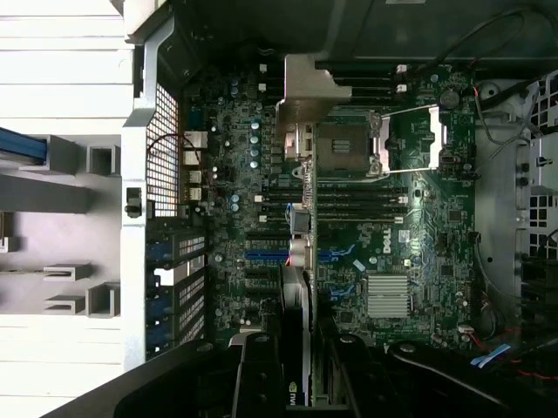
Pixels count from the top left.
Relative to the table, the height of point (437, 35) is sixty-nine millimetres.
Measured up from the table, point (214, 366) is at two hundred eighty-five millimetres.
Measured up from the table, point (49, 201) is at sixty-eight millimetres.
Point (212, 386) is two hundred eighty-nine millimetres above the table.
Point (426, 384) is two hundred eighty-nine millimetres above the table.
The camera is three hundred eighty-five millimetres above the table.
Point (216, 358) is two hundred eighty-five millimetres above the table.
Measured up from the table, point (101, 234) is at zero millimetres.
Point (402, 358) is two hundred eighty-five millimetres above the table.
